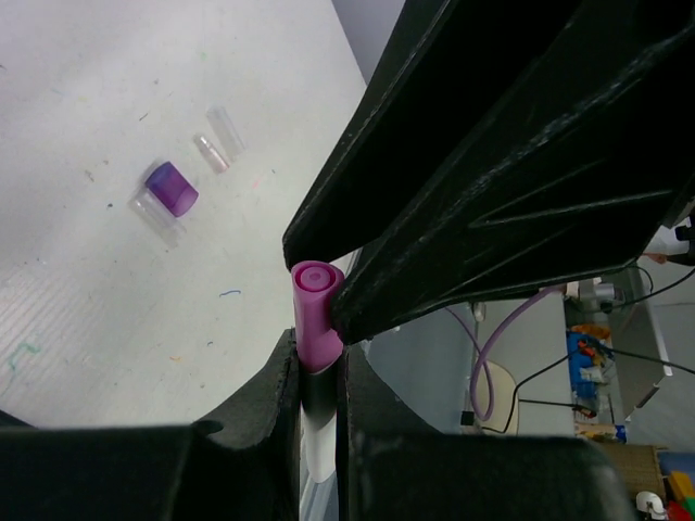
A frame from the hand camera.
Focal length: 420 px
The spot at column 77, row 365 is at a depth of 23.4 centimetres.
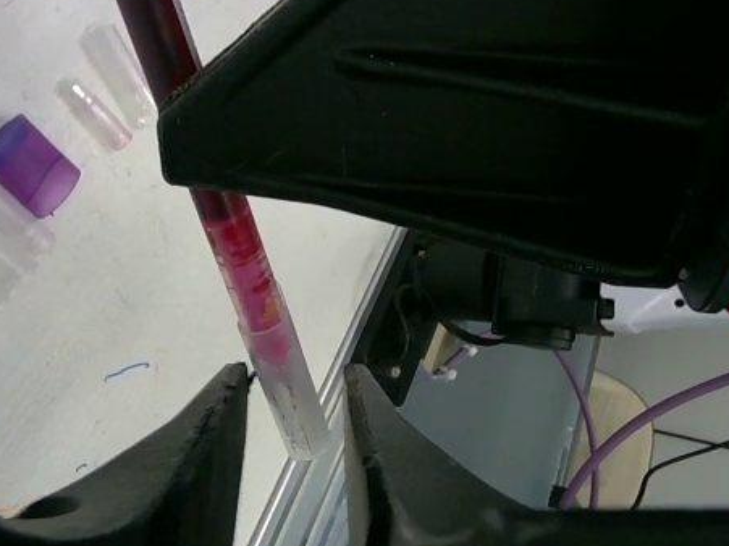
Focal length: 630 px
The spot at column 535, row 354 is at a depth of 75.8 centimetres.
